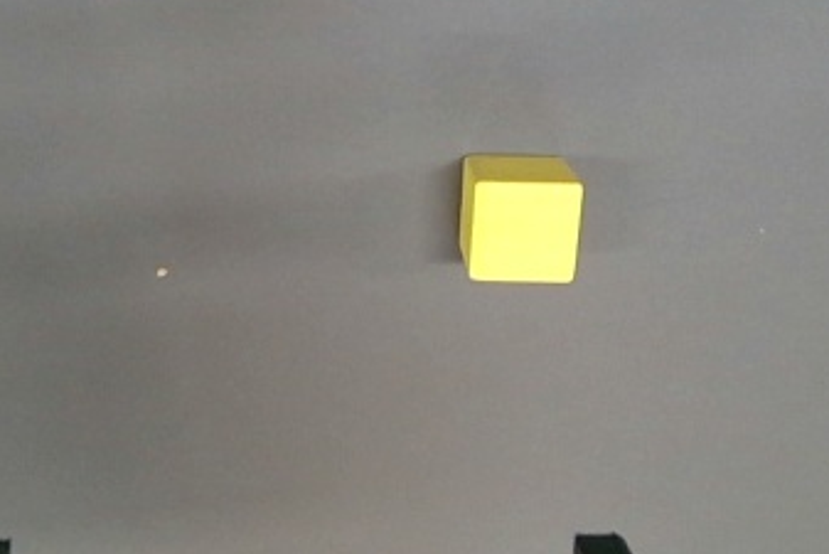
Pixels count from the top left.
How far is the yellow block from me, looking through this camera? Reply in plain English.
I'd estimate 17.3 inches.
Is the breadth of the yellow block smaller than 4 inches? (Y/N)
Y
